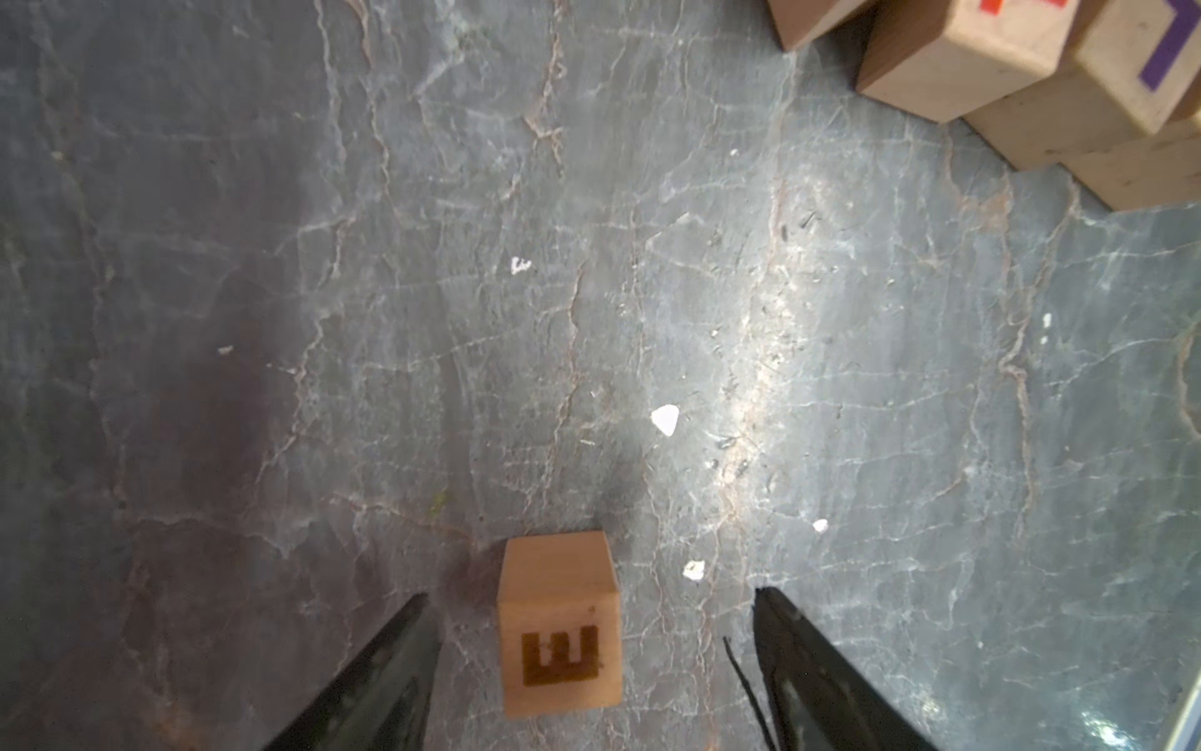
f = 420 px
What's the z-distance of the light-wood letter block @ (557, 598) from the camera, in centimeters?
10.0 centimeters from the camera.
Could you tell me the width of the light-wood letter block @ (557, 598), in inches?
It's about 1.1 inches across.
